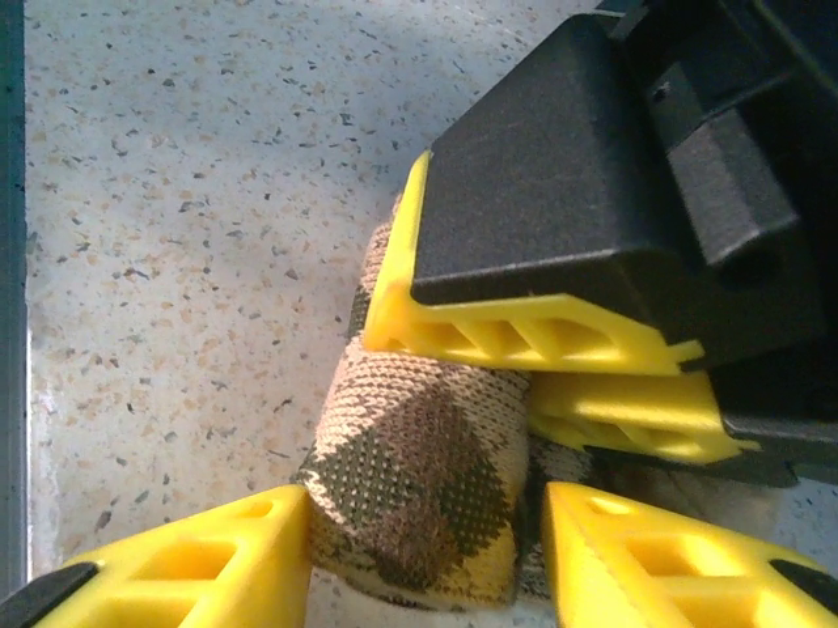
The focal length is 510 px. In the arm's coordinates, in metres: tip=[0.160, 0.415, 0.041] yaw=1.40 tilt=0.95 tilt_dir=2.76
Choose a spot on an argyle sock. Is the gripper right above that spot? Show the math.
Argyle sock: pixel (419, 489)
Spot straight below the gripper: (428, 509)
Error right in the picture ~ -0.004 m
Error up in the picture ~ 0.002 m
Picture right, in the arm's axes = (cos(yaw), sin(yaw)) = (cos(1.40), sin(1.40)) = (0.170, 0.985)
Picture up, in the arm's axes = (-sin(yaw), cos(yaw)) = (-0.985, 0.170)
Move = error right * picture right + error up * picture up = -0.004 * (0.170, 0.985) + 0.002 * (-0.985, 0.170) = (-0.003, -0.004) m
Target = tip + move = (0.160, 0.415) + (-0.003, -0.004) = (0.157, 0.411) m
Length of the move = sqrt((-0.003)**2 + (-0.004)**2) = 0.005 m
Lined up (within 0.02 m)? 0.005 < 0.02, so yes
